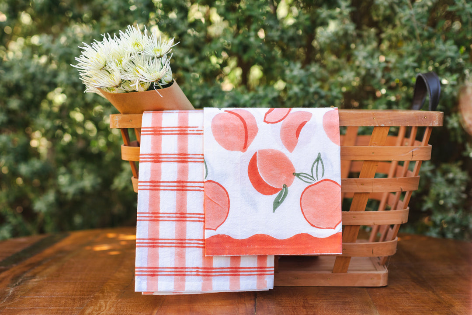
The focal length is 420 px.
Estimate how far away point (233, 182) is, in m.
0.537
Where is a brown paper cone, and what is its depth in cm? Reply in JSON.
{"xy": [150, 100], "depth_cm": 55.5}
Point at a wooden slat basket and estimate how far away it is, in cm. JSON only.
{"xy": [362, 192], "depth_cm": 55.7}
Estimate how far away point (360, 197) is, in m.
0.564
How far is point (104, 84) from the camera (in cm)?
53.7
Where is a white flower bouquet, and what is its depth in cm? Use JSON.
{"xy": [132, 72], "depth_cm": 54.1}
